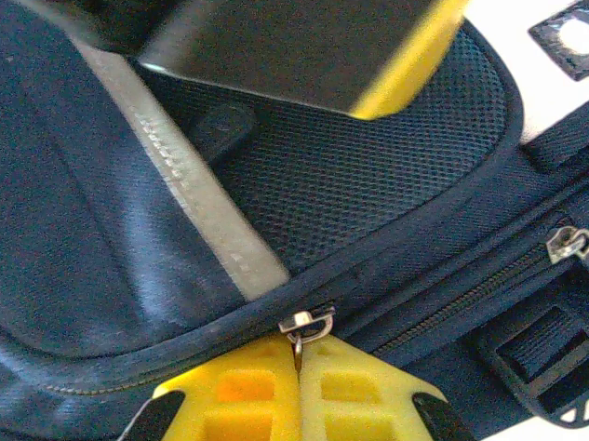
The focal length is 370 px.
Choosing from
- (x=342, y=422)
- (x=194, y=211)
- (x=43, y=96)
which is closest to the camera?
(x=342, y=422)

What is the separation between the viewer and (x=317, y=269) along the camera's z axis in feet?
0.263

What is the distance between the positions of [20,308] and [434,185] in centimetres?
10.2

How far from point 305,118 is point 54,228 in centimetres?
7.3

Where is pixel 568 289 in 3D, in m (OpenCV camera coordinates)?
(0.083, 0.021, 0.110)

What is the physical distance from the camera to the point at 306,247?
0.082 m

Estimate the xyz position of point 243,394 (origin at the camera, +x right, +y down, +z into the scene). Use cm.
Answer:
(-1.0, 3.4, 7.2)

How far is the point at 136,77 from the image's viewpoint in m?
0.100

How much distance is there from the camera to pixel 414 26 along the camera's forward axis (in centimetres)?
6.3

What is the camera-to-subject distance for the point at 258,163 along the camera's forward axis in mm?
94

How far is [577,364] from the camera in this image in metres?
0.103

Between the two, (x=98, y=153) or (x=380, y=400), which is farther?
(x=98, y=153)

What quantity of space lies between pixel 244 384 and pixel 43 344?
4.7 cm

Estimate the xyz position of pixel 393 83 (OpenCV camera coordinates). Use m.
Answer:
(0.018, -0.026, 0.068)

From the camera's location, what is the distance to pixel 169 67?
0.054m

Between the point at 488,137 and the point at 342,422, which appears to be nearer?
the point at 342,422

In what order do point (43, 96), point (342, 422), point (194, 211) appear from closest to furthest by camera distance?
point (342, 422) → point (194, 211) → point (43, 96)

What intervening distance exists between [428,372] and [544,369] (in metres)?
0.032

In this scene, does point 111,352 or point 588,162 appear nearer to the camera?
point 111,352

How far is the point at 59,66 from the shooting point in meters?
0.107

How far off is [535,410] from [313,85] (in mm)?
109

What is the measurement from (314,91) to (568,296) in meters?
0.102

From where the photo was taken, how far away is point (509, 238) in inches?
4.15
